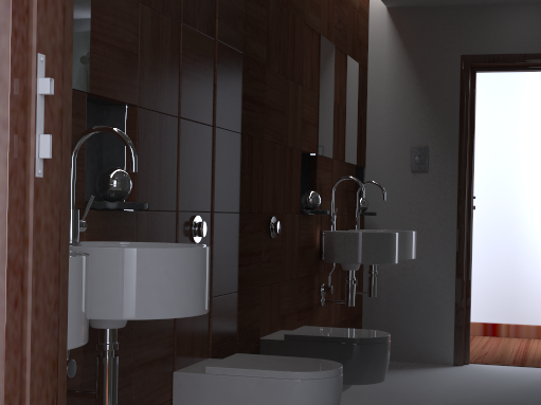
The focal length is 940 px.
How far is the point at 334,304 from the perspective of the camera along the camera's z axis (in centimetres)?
365

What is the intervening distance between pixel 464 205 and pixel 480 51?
0.58m

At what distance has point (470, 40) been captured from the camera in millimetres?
3512

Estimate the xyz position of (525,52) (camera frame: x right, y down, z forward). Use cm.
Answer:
(94, -56, 345)

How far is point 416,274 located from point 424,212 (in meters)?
0.24

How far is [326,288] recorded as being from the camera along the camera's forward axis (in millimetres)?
3660

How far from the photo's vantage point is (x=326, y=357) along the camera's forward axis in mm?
3656

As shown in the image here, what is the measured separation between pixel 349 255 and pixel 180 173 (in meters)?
0.81

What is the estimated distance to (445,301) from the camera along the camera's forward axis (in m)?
3.52

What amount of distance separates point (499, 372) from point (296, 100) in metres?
1.30

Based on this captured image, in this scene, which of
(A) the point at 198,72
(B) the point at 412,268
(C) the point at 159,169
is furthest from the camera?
(B) the point at 412,268

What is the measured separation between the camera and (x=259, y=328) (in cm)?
374

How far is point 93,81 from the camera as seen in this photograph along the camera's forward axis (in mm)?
2630

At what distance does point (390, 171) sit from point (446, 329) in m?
0.64

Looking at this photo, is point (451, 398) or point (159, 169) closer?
point (159, 169)

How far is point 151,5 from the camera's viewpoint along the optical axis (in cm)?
298

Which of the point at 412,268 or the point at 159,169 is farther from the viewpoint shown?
the point at 412,268

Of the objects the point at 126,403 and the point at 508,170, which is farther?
the point at 508,170

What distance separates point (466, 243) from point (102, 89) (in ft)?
5.05

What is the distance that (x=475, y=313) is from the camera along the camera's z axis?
3485 mm

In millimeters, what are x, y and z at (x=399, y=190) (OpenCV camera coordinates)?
(496, -45, 3581)

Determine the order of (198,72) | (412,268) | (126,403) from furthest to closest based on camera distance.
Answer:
(412,268), (198,72), (126,403)

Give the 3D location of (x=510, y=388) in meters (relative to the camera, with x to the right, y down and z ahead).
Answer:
(0.89, 0.69, 3.44)
